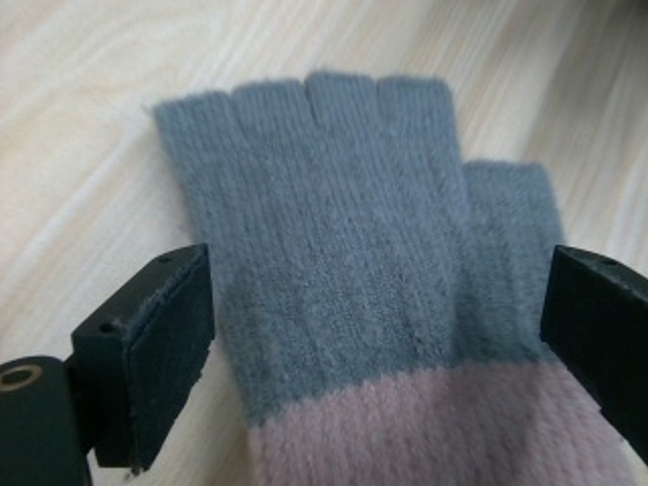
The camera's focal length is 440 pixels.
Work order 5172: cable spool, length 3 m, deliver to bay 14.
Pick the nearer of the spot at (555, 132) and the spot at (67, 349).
spot at (67, 349)

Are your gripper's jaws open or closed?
The jaws are open, with a wide gap between them.

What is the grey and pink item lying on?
A pale wood-grain surface

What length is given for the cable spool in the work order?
The work order gives a length of 3 m.

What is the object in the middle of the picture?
It is a knitted glove with short, cut-off fingers.

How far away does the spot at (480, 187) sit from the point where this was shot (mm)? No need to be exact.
152

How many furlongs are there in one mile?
Eight furlongs

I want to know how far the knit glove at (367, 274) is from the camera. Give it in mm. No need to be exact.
124

